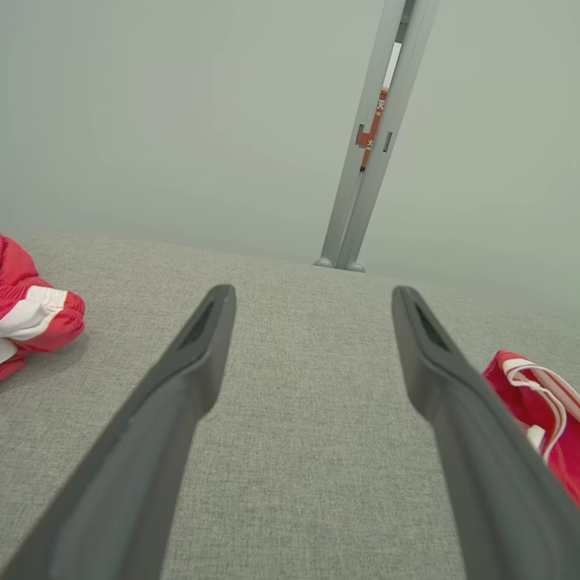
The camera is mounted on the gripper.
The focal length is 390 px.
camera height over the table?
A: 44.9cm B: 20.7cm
B

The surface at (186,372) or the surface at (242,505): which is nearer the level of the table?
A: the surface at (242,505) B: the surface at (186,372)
A

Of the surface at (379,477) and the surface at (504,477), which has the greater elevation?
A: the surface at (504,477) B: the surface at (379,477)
A

